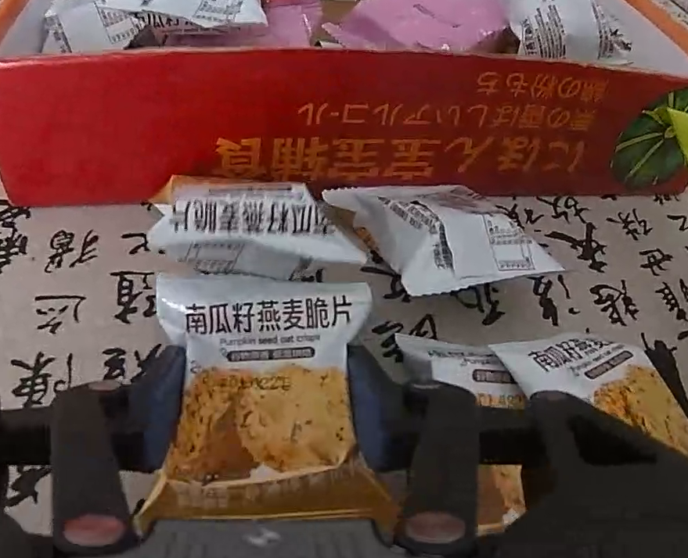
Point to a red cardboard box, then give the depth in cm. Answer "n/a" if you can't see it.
(357, 132), 20.4 centimetres

